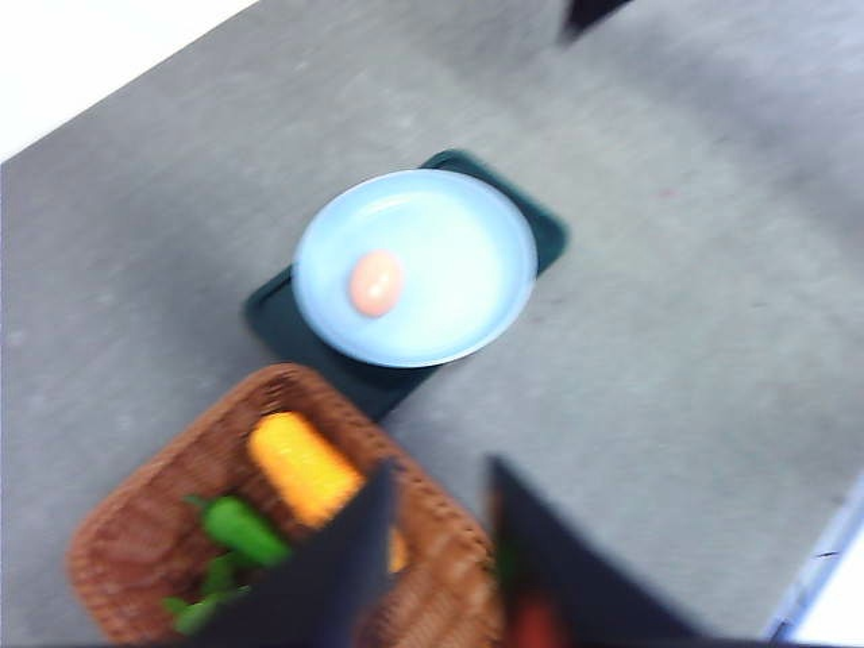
What does the egg located at <375, 276> measure across?
Answer:
The egg located at <375, 276>: about 4.5 centimetres.
If I'm looking through this camera, how far away is the green pepper located at <235, 525>?
Answer:
That's 40.9 centimetres.
Give me the depth of the yellow corn cob located at <311, 473>.
Answer:
Its depth is about 40.9 centimetres.
